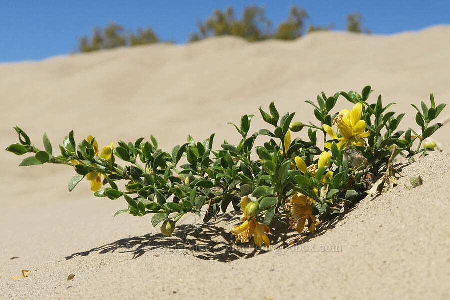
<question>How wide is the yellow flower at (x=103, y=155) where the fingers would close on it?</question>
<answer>2.3cm.</answer>
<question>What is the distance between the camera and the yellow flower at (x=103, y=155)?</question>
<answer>30.6cm.</answer>
